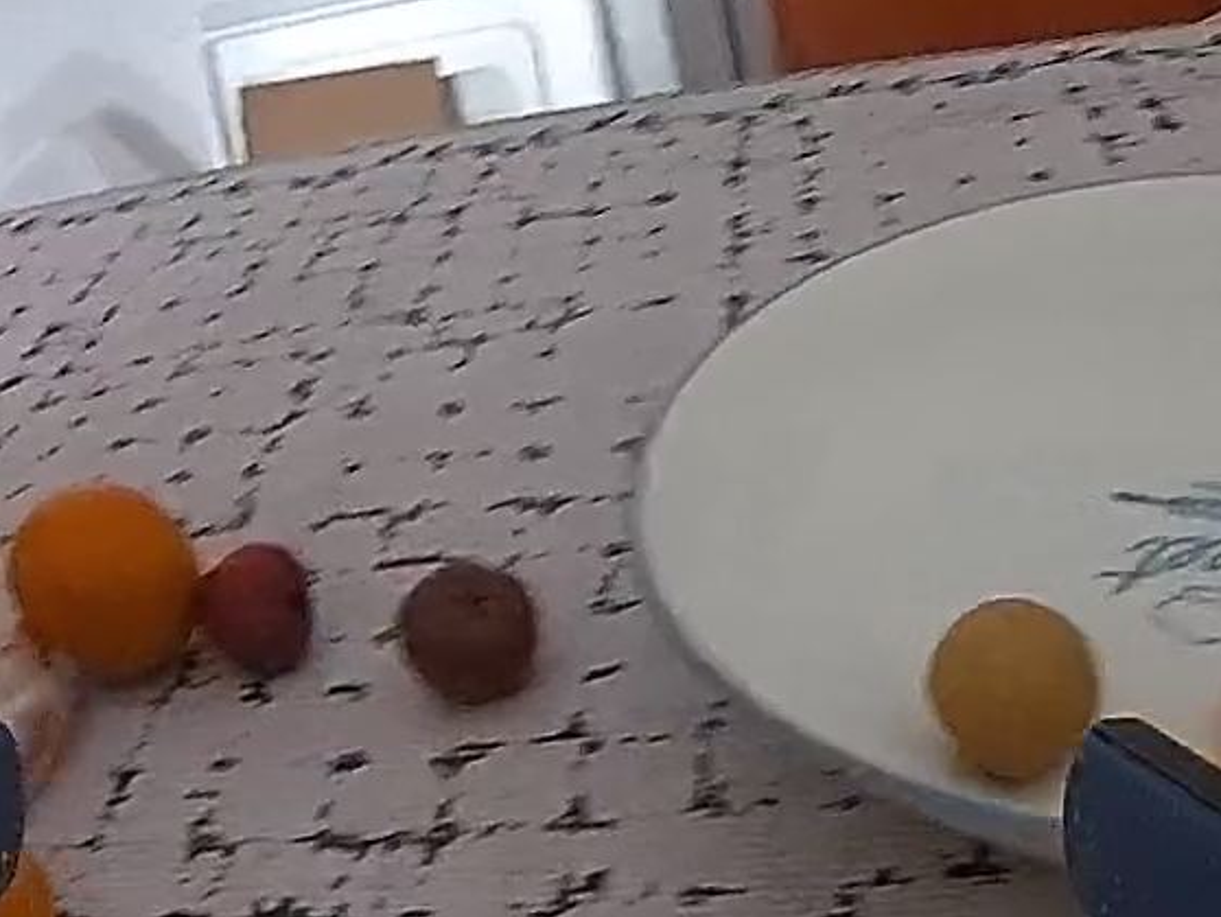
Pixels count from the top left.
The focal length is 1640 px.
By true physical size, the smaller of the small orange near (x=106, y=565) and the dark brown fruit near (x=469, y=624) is the dark brown fruit.
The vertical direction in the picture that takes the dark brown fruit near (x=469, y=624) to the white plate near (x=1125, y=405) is up.
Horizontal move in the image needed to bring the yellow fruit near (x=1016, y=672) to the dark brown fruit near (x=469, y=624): left.
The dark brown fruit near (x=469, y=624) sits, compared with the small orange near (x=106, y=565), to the right in the photo.
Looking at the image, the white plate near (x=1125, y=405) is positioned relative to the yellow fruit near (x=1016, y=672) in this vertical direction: up.
